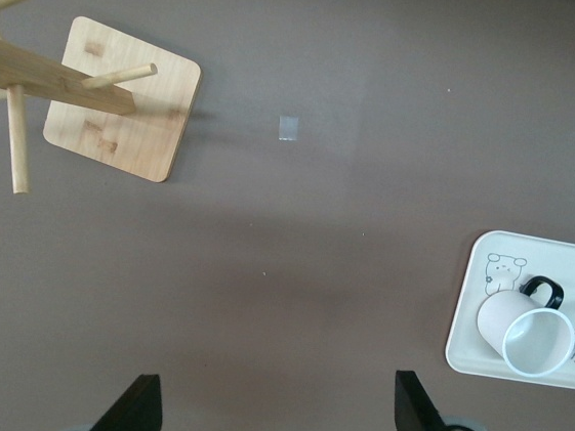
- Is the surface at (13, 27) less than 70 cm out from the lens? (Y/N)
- Y
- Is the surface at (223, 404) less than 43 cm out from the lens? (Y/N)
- N
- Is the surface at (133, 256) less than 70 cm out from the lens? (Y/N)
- Y
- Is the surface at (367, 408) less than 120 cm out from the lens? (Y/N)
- Y
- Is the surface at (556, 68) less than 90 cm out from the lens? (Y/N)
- Y
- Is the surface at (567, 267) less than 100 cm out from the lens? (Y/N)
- Y
